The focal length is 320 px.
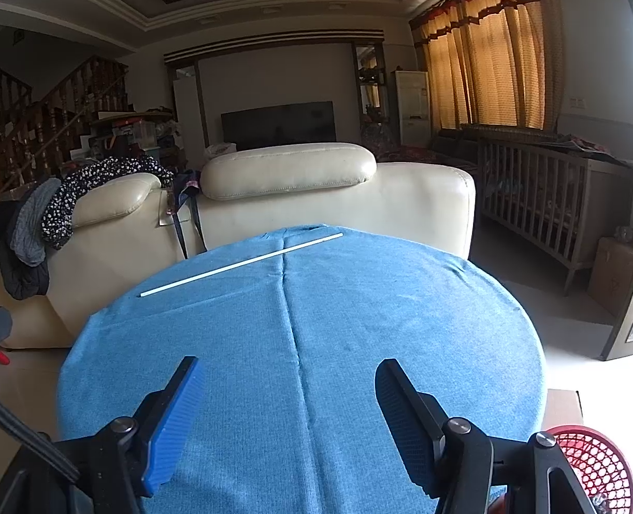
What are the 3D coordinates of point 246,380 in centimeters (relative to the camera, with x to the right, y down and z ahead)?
(-9.5, 17.1, 41.0)

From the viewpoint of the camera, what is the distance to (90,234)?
2.912ft

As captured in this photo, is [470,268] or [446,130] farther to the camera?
[446,130]

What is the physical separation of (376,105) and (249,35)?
2.199m

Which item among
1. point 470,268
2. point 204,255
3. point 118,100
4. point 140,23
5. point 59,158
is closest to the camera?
point 470,268

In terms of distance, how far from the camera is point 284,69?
4.195 meters

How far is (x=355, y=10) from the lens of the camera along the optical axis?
373.5 centimetres

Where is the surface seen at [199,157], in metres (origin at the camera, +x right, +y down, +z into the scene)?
(-1.738, -1.542, 4.432)

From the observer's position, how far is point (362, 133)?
457.7 cm

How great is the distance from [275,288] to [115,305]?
0.376m

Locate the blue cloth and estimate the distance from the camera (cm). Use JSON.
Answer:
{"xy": [334, 326], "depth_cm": 51.8}

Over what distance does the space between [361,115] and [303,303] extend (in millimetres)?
4609

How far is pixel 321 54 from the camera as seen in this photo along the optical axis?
4155 mm

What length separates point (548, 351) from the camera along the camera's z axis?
3.750 feet

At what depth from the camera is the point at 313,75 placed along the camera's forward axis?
4.273 metres

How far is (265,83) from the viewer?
4242 millimetres

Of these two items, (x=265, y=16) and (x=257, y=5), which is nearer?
(x=257, y=5)

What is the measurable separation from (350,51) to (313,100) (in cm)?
103.8

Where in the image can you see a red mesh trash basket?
[601, 476]
